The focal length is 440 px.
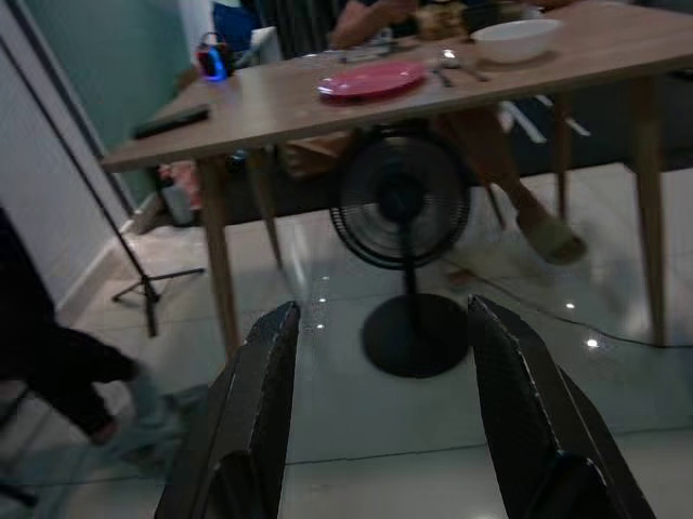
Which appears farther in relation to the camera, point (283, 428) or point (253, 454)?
point (283, 428)

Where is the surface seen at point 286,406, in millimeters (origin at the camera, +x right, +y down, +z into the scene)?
(-13, 31, 94)

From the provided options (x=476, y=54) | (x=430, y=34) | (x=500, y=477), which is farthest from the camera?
(x=430, y=34)

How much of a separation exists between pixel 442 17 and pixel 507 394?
113.4cm

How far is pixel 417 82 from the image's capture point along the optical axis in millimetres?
774

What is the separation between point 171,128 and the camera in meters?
0.859

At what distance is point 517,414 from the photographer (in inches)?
3.18

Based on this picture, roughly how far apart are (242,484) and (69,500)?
1249 mm

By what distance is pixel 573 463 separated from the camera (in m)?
0.067

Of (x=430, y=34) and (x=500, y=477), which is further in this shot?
(x=430, y=34)

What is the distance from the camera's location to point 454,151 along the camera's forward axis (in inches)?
35.90

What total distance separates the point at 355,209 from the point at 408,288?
0.843 feet

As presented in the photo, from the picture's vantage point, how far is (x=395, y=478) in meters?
0.897

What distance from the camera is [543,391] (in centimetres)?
7.6

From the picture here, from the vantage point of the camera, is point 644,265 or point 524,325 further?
point 644,265

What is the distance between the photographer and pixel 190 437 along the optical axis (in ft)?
0.232

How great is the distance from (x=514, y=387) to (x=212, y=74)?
1.259 m

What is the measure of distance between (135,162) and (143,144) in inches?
3.05

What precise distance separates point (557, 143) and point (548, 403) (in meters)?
1.438

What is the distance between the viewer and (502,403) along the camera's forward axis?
0.288ft

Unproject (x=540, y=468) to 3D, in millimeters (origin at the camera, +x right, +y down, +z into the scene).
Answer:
(30, 34, 71)

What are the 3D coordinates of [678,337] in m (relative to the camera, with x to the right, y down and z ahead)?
(0.780, 0.193, 1.051)

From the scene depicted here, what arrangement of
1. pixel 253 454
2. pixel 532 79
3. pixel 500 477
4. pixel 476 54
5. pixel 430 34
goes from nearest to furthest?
1. pixel 253 454
2. pixel 500 477
3. pixel 532 79
4. pixel 476 54
5. pixel 430 34
